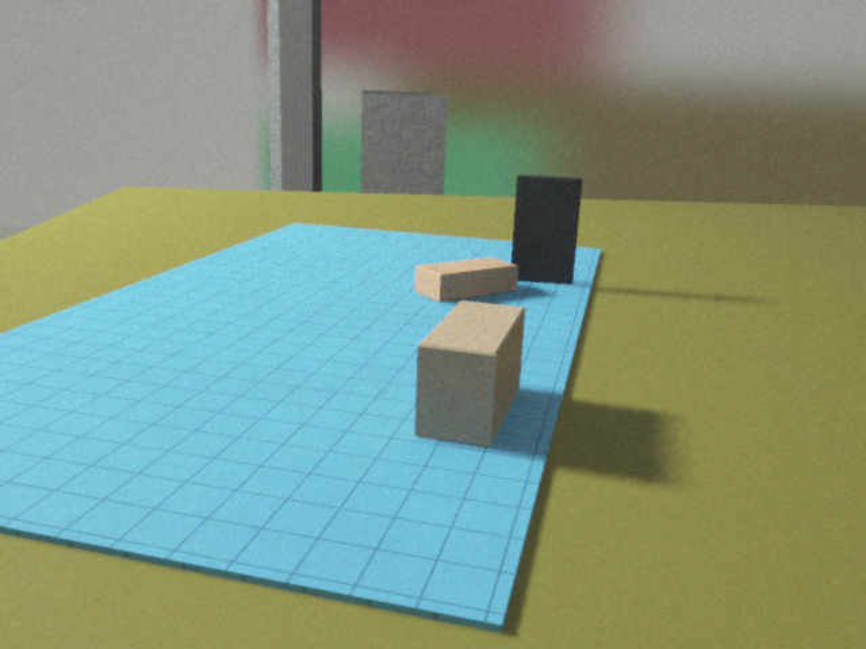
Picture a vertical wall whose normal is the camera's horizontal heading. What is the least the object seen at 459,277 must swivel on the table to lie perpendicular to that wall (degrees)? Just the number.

55

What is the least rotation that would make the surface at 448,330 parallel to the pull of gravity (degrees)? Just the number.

90

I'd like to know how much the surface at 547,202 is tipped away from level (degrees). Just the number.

90

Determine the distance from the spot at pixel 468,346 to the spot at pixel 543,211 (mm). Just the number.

235

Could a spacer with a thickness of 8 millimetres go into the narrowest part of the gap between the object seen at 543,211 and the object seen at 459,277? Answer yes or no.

Yes

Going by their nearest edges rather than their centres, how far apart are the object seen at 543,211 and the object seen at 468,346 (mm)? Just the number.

177

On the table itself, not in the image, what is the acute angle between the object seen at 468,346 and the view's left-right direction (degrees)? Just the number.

75

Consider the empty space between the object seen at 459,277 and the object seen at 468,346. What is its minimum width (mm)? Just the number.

116

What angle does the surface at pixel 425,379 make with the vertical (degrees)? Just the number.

0

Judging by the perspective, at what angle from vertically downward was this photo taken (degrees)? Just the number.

73

